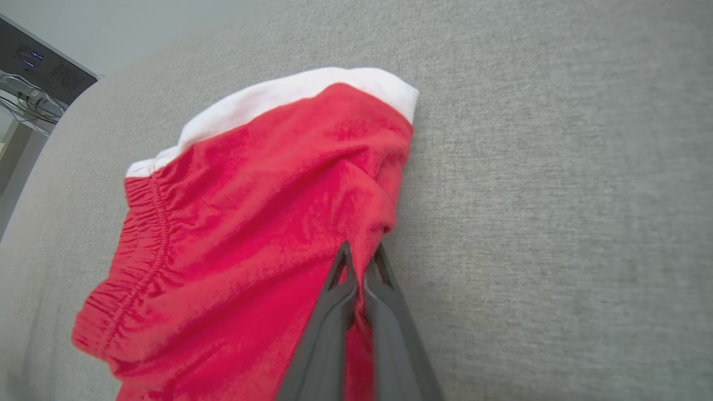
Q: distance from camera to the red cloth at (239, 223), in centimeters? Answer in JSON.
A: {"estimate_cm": 14.3}
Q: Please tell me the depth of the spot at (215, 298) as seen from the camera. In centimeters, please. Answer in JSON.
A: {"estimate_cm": 13.6}
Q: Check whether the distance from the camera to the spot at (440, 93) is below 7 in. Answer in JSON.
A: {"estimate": true}
